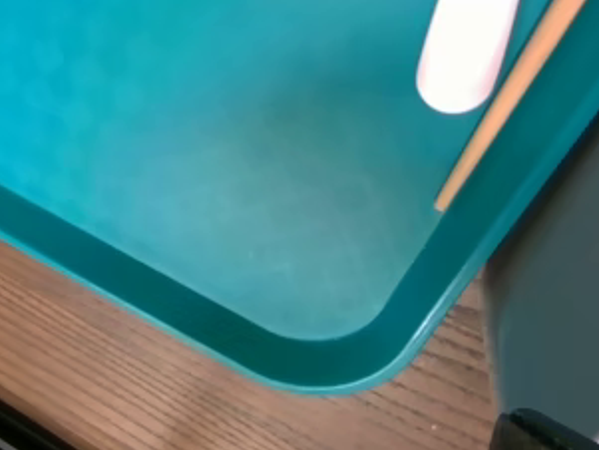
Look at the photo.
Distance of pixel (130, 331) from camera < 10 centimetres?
No
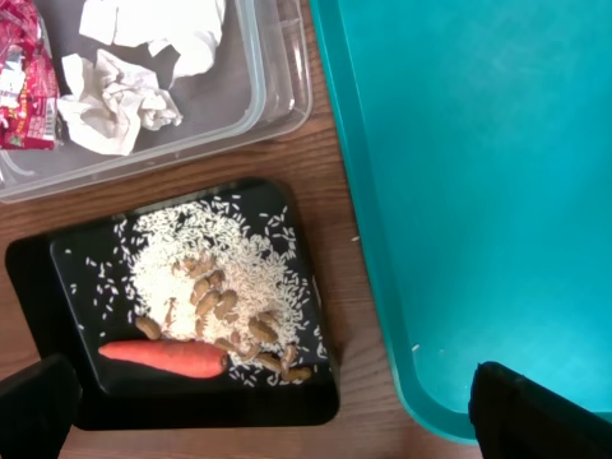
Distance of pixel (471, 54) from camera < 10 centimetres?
No
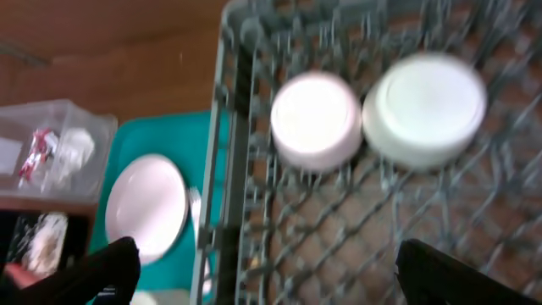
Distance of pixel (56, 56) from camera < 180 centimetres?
Yes
